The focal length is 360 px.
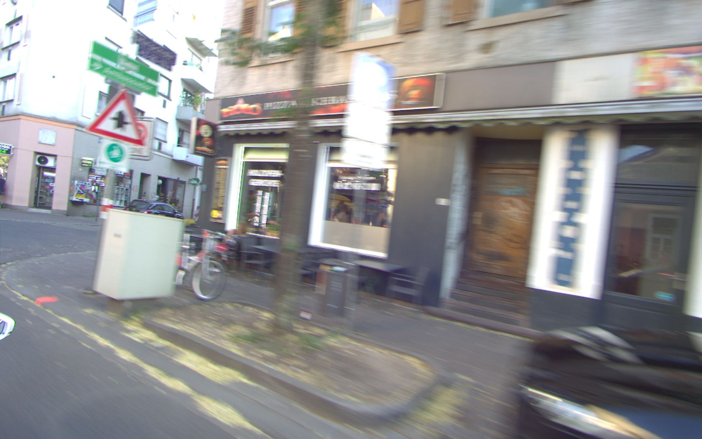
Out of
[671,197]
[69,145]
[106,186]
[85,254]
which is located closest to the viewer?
[671,197]

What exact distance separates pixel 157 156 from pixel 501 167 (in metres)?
24.1

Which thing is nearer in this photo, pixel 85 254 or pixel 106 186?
pixel 85 254

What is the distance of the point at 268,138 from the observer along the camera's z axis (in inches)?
348

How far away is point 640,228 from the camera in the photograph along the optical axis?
357 inches

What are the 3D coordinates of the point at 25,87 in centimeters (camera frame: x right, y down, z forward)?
(-1589, -664, 1753)

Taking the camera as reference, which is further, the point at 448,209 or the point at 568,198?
the point at 448,209

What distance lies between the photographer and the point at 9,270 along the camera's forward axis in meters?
6.59

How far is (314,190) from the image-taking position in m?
7.99

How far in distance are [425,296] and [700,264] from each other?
385 centimetres

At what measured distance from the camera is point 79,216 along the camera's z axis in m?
19.3

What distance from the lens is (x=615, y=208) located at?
18.2 ft

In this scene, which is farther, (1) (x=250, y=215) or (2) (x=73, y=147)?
(2) (x=73, y=147)

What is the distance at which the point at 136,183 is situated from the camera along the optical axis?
23012mm

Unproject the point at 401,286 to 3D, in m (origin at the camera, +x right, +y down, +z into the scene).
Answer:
(0.93, 1.05, 6.88)

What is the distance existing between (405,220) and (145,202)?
18259mm

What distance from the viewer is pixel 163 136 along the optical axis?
2519 centimetres

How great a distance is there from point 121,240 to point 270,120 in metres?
2.25

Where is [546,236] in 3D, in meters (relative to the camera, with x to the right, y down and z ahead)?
(3.09, 0.11, 5.77)

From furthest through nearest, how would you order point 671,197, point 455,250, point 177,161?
point 177,161 > point 455,250 > point 671,197

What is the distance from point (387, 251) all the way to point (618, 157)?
4.00 meters

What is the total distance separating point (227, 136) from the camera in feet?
31.5

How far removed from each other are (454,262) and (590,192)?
96.7 inches
